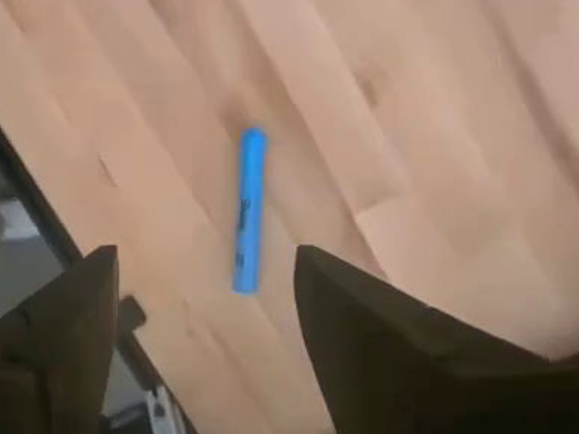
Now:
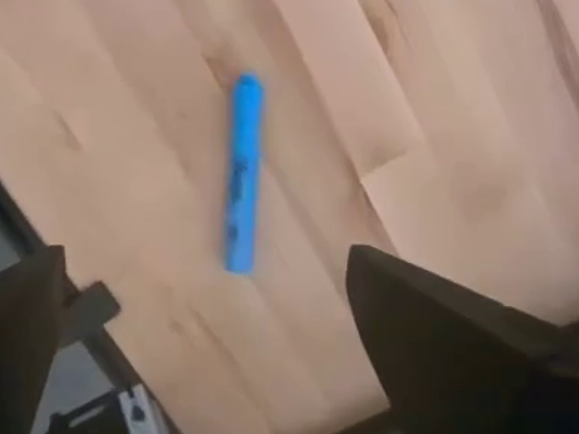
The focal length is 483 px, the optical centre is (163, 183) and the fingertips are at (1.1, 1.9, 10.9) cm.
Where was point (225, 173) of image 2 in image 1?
[235, 209]
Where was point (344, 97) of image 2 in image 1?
[339, 147]
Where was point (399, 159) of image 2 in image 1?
[390, 201]
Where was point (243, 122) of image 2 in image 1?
[249, 167]
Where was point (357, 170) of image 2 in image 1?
[352, 209]
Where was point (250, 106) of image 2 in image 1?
[255, 153]
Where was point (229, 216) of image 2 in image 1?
[238, 245]
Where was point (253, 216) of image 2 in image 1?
[258, 245]
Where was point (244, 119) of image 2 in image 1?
[250, 164]
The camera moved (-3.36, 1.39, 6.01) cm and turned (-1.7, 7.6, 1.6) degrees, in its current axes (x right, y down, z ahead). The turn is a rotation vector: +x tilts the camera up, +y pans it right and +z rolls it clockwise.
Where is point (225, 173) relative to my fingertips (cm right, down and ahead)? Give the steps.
Match in image 1: (235, 209)
Lens distortion: small
With the camera's turn undone = (235, 209) rotated by (1.7, -7.6, -1.6) degrees = (171, 193)
Disparity in x = 171 − 225 = -54 px
Pixels from centre = 171 − 163 = 8 px
Depth = (focal length × move right − pixels from centre × move ahead) ÷ disparity = (483 × (-3.36) − 8 × 6.01) ÷ (-54) = (-1622.88 − 48.08) ÷ (-54) = -1670.96 ÷ (-54) = 30.9 cm
Right of the camera = (x − centre x) × depth ÷ focal length = (225 − 163) × 30.9 ÷ 483 = 4.0 cm
Down from the camera = (y − centre y) × depth ÷ focal length = (173 − 183) × 30.9 ÷ 483 = -0.6 cm
From the fingertips = (right, down, depth) − fingertips = (4.0, -0.6, 30.9) − (1.1, 1.9, 10.9) = (2.9, -2.5, 20.0) cm
Between the fingers? no
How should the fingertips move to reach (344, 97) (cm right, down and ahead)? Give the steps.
Match in image 1: (339, 147)
Lens distortion: small
With the camera's turn undone = (339, 147) rotated by (1.7, -7.6, -1.6) degrees = (269, 130)
Disparity in x = 269 − 344 = -75 px
Pixels from centre = 269 − 163 = 106 px
Depth = (focal length × move right − pixels from centre × move ahead) ÷ disparity = (483 × (-3.36) − 106 × 6.01) ÷ (-75) = (-1622.88 − 637.06) ÷ (-75) = -2259.94 ÷ (-75) = 30.1 cm
Right of the camera = (x − centre x) × depth ÷ focal length = (344 − 163) × 30.1 ÷ 483 = 11.3 cm
Down from the camera = (y − centre y) × depth ÷ focal length = (97 − 183) × 30.1 ÷ 483 = -5.4 cm
From the fingertips = (right, down, depth) − fingertips = (11.3, -5.4, 30.1) − (1.1, 1.9, 10.9) = (10.2, -7.3, 19.2) cm
Between the fingers? no
